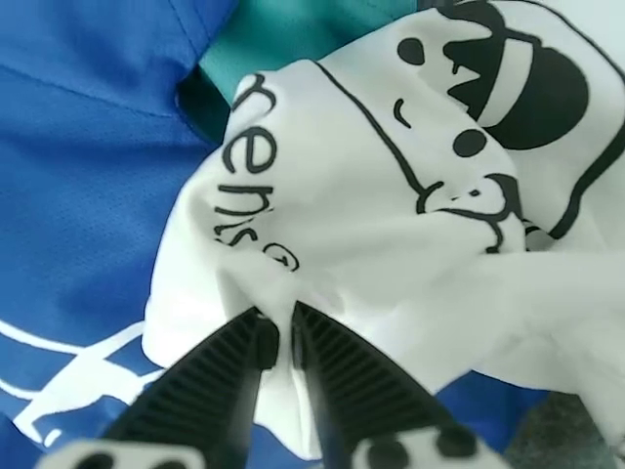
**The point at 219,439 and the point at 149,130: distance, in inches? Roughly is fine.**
~3 in

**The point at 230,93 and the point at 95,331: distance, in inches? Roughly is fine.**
~3 in

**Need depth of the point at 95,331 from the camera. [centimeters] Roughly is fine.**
~13 cm

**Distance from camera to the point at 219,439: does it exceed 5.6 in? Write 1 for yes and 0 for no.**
0

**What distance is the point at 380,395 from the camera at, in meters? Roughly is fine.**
~0.09 m

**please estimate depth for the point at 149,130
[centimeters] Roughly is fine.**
~12 cm

